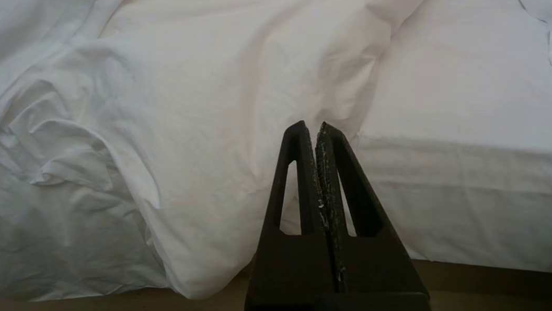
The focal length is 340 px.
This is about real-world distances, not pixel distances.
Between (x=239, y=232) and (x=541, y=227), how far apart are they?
1.298ft

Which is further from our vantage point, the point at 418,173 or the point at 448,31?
the point at 448,31

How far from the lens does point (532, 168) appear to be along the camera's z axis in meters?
0.382

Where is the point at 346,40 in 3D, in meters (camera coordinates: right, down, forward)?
(0.076, -0.123, 0.354)

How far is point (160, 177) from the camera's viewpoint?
13.13 inches

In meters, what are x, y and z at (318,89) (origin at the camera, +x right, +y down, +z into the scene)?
(0.043, -0.068, 0.343)

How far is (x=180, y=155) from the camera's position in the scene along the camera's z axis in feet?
1.099

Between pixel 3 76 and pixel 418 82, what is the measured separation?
49.6cm

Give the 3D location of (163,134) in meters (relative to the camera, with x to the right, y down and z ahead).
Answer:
(-0.110, -0.021, 0.338)

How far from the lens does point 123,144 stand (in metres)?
0.357

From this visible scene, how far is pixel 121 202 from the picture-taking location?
44.1 cm

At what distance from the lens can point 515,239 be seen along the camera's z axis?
1.454ft

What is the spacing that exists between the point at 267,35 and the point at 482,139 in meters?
0.270

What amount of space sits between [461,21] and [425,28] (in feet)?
0.237

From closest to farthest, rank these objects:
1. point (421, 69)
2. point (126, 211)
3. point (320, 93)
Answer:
point (320, 93) → point (421, 69) → point (126, 211)

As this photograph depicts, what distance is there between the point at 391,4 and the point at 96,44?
35.0cm

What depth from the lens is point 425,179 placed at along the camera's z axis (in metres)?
0.401

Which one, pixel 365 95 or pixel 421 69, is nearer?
pixel 365 95

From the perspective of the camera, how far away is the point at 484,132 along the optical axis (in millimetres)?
376

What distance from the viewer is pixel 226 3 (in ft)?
1.321

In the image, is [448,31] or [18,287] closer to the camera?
[448,31]

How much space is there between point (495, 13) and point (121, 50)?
55.0cm

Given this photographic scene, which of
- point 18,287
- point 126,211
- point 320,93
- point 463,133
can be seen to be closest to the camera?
point 320,93
